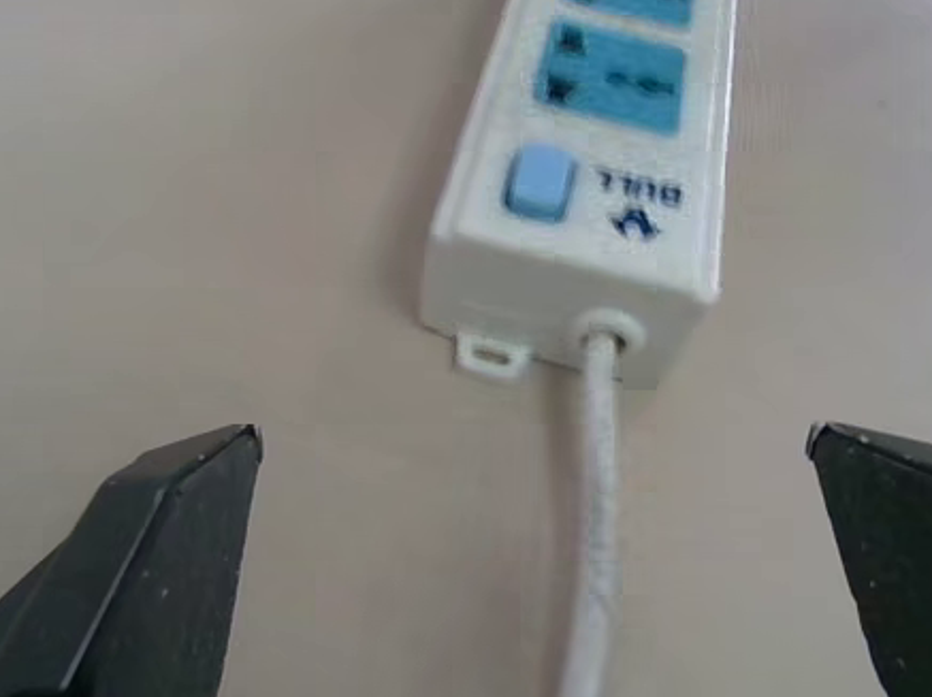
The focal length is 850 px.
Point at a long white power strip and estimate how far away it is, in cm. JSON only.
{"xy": [576, 224], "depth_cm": 16.9}
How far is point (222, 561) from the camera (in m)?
0.091
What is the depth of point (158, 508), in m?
0.074
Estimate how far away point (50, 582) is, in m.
0.067
